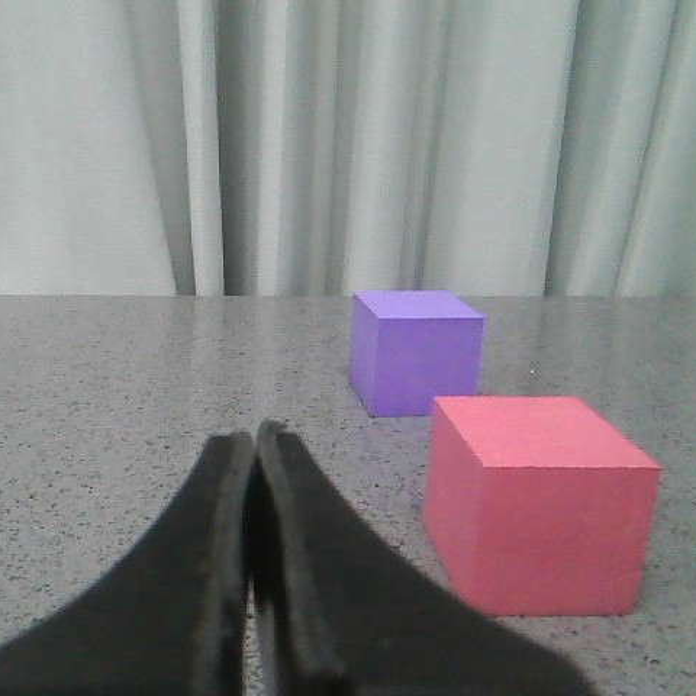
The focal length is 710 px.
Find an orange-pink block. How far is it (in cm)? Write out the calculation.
Pixel: (538, 496)
Endpoints: (425, 506), (653, 506)
Size in pixels = 653 - 425 = 228 px
True size ≈ 8.4 cm
Distance from the camera = focal length × true size / size in pixels = 710 × 8.4 / 228 = 26.2 cm
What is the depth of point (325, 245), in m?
0.688
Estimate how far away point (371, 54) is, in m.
0.617
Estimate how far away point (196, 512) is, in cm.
9.0
